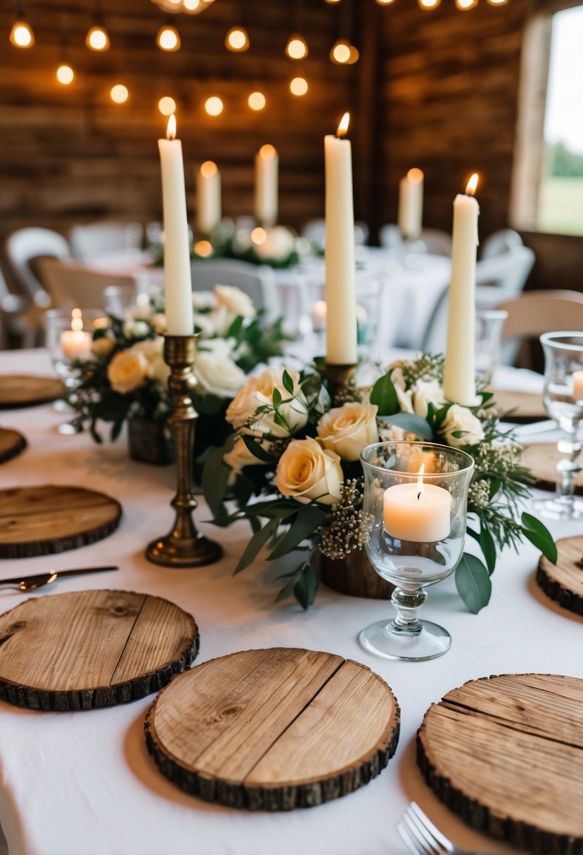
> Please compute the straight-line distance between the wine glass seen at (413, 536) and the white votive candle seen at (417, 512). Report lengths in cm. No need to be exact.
2 cm
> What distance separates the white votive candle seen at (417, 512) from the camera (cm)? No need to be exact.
91 cm
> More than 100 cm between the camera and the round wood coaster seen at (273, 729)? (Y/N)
N
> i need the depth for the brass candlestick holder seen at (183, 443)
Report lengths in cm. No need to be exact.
112 cm
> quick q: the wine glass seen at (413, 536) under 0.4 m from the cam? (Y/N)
N
